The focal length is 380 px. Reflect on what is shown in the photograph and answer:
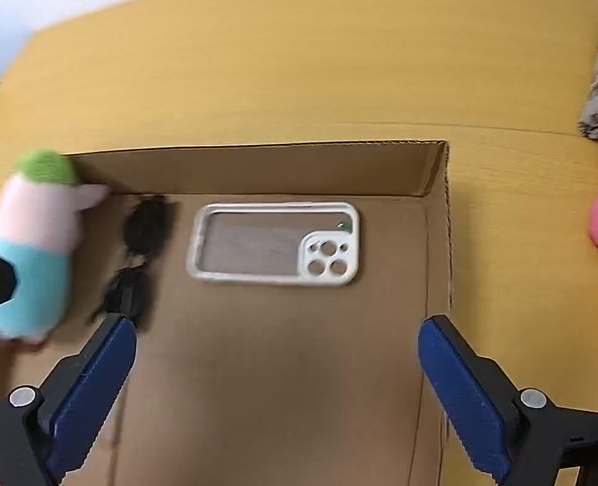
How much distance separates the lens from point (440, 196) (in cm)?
27.6

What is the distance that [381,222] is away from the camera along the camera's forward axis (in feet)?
1.10

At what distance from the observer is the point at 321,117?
40.0 centimetres

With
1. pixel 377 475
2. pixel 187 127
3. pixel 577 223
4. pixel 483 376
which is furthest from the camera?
pixel 187 127

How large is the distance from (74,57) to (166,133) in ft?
1.14

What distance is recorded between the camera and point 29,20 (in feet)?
1.99

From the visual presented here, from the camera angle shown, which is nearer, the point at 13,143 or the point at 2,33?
the point at 13,143

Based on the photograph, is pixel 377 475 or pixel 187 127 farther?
pixel 187 127

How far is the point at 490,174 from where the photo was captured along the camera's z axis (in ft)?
1.14

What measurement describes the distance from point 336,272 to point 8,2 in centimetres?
91.7

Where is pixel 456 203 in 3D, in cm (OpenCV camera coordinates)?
(15.1, -3.5, 34.0)

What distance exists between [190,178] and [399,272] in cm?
20.9

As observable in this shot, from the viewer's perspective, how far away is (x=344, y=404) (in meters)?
0.28

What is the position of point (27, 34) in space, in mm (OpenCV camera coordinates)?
(-663, -494, 646)

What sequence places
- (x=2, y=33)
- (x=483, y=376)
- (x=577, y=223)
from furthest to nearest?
(x=2, y=33)
(x=577, y=223)
(x=483, y=376)

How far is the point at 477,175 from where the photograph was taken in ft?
1.14

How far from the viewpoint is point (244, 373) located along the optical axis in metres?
0.30

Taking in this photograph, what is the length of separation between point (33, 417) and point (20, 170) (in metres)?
0.32

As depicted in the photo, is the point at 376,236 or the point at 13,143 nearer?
the point at 376,236

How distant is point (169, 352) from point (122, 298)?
0.07 metres

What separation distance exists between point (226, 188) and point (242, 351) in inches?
6.02

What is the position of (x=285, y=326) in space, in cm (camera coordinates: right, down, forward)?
(-1.1, 7.0, 31.1)

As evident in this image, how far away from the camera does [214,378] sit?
0.986 feet
